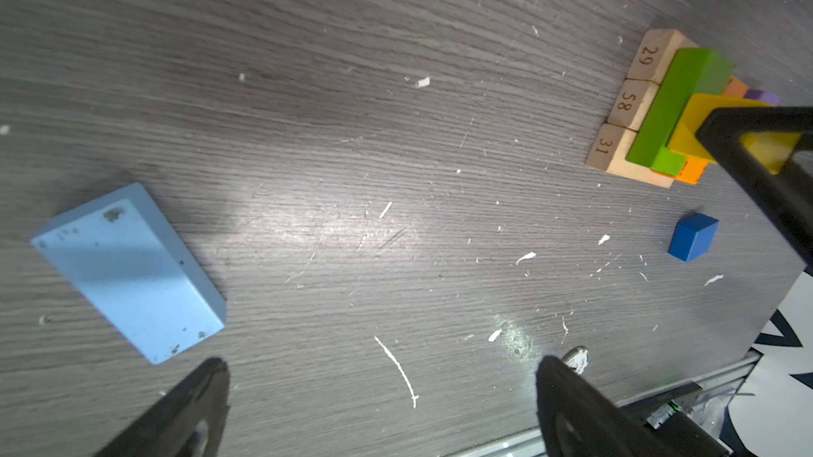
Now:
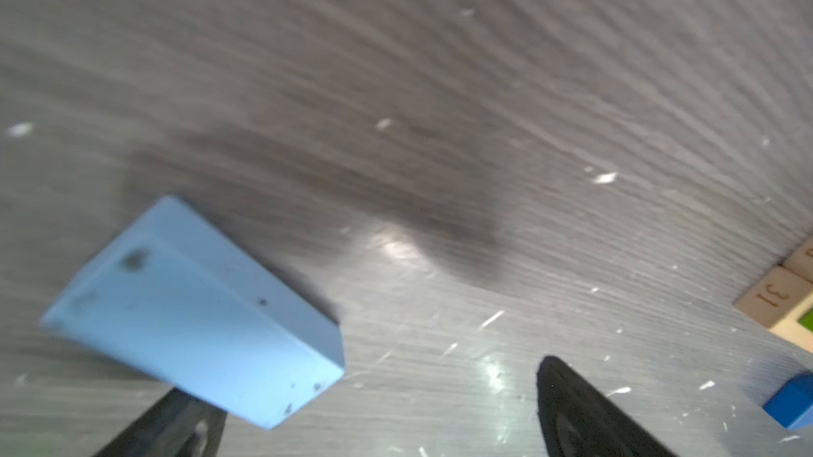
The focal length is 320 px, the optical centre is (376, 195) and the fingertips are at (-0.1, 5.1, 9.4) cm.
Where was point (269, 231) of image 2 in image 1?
[187, 170]
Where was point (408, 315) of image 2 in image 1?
[315, 218]
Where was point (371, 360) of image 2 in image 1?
[302, 261]
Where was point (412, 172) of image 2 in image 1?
[275, 106]
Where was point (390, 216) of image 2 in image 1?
[271, 142]
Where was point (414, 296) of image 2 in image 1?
[314, 201]
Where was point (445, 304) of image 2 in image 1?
[342, 204]
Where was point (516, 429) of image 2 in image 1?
[451, 307]
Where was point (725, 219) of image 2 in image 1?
[537, 95]
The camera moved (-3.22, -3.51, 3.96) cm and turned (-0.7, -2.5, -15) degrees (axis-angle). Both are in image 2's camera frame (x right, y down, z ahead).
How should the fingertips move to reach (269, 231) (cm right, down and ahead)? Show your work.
In image 1: (187, 170)
Lens distortion: small
Without the rotation = (187, 170) rotated by (0.7, 2.5, 15) degrees = (218, 121)
Shift in y = 121 - 231 = -110 px
Pixels from centre = 121 - 195 = -74 px
Depth = (focal length * move down - pixels from centre * move ahead) / shift = (320 * (-3.51) - (-74) * 3.96) / (-110) = (-1123.2 - (-293.04)) / (-110) = -830.16 / (-110) = 7.5 cm
Right of the camera = (x - centre x) * depth / focal length = (269 - 376) * 7.5 / 320 = -2.5 cm
Down from the camera = (y - centre y) * depth / focal length = (231 - 195) * 7.5 / 320 = 0.8 cm
Offset = (right, down, depth) - fingertips = (-2.5, 0.8, 7.5) - (-0.1, 5.1, 9.4) = (-2.4, -4.3, -1.9) cm
Between the fingers? no
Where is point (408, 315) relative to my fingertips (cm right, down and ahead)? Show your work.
In image 1: (315, 218)
Lens distortion: small
Without the rotation = (315, 218) rotated by (0.7, 2.5, 15) degrees = (326, 199)
Shift in y = 199 - 315 = -116 px
Pixels from centre = 199 - 195 = 4 px
Depth = (focal length * move down - pixels from centre * move ahead) / shift = (320 * (-3.51) - 4 * 3.96) / (-116) = (-1123.2 - 15.84) / (-116) = -1139.04 / (-116) = 9.8 cm
Right of the camera: about 1.0 cm
Down from the camera: about 3.5 cm
Offset = (right, down, depth) - fingertips = (1.0, 3.5, 9.8) - (-0.1, 5.1, 9.4) = (1.1, -1.6, 0.4) cm
Between the fingers? maybe
